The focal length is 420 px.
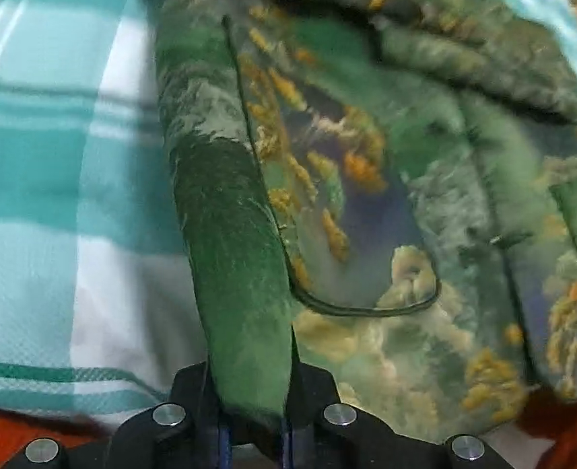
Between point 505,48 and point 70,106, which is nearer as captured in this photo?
point 70,106

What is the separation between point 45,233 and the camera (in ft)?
0.556

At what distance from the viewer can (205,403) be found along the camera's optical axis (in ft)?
0.278

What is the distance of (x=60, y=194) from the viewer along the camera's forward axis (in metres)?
0.180

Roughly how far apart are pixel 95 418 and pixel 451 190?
244 millimetres

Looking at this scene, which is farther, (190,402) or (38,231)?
(38,231)

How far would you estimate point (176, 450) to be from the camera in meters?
0.071

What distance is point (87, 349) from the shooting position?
15.3 centimetres

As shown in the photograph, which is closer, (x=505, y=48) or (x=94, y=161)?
(x=94, y=161)

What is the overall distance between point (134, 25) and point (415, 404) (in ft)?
0.891

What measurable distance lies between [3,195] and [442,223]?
0.815 feet

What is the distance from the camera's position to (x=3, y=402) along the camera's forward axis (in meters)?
0.127

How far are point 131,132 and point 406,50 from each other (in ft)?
0.713

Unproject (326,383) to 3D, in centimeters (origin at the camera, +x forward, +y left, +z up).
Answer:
(9.3, -0.9, -3.4)

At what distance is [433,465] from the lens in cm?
6.9

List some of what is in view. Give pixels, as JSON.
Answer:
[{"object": "green landscape-print jacket", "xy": [388, 160]}]

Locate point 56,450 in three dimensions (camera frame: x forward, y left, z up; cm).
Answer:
(6.2, 4.3, -4.1)

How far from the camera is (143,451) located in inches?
2.58
